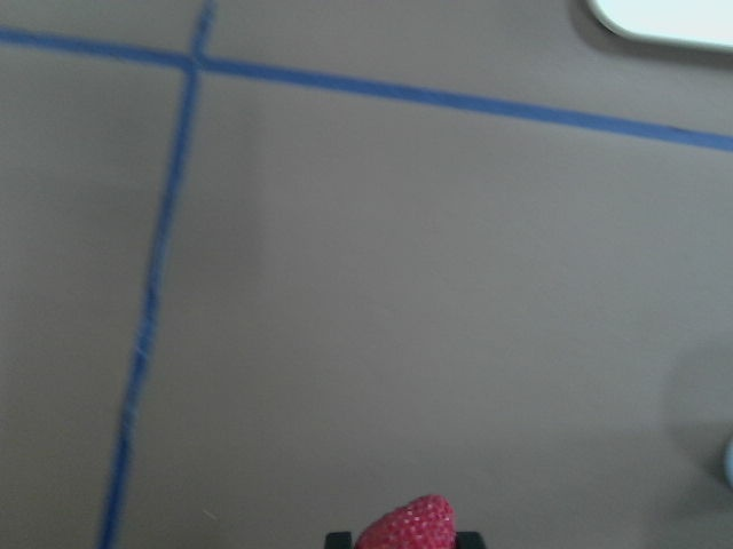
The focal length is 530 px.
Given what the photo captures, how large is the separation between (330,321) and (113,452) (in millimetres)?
151

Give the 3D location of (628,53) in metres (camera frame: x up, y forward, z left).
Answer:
(0.142, 0.335, -0.165)

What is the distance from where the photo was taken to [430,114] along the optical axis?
330mm

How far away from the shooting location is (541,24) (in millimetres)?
333

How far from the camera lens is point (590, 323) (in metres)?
0.33

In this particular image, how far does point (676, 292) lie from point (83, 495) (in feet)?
1.27

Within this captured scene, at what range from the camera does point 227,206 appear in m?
0.32

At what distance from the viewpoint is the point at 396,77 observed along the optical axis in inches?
12.95

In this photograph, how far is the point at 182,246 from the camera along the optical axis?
32.2 centimetres

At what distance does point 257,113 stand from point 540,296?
0.21m

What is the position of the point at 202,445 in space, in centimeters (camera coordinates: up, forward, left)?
(-10.2, 32.3, 10.0)

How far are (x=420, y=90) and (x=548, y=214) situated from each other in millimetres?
110

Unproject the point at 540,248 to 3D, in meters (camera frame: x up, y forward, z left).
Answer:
(0.018, 0.333, -0.108)

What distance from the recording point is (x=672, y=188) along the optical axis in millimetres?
336

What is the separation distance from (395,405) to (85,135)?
0.25 m

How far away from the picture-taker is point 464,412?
331 mm

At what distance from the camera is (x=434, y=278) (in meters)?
0.33

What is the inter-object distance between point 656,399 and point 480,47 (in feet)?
0.81
